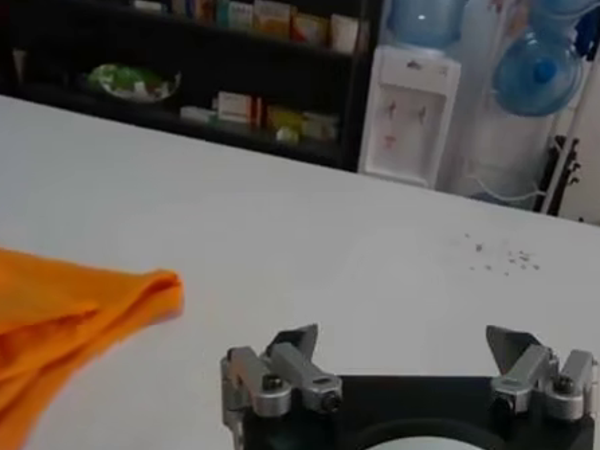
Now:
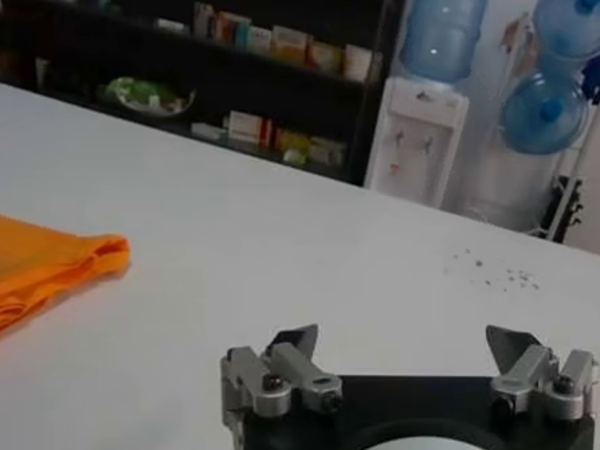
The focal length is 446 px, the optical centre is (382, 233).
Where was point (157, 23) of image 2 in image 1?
[134, 5]
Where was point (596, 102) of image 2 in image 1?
[591, 59]
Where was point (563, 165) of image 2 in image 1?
[559, 126]
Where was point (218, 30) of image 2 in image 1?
[197, 8]
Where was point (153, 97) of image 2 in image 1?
[138, 83]
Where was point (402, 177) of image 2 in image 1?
[397, 149]
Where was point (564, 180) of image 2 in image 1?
[561, 140]
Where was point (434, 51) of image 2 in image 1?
[422, 17]
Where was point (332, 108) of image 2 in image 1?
[321, 81]
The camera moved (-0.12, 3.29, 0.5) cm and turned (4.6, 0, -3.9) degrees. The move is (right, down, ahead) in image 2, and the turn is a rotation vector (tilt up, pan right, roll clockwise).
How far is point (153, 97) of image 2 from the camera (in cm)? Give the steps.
Same point in image 1: (138, 83)
Lens distortion: small
Without the rotation = (138, 83) rotated by (-4.6, 0, 3.9) degrees = (153, 106)
Parallax in y = 106 − 97 = 9 px, too small to triangulate
Depth by eye ≈ 177.4 cm
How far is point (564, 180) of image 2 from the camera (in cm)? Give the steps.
Same point in image 1: (561, 140)
Lens distortion: small
Without the rotation = (561, 140) rotated by (-4.6, 0, 3.9) degrees = (563, 189)
Parallax in y = 189 − 180 = 9 px, too small to triangulate
Depth by eye ≈ 177.8 cm
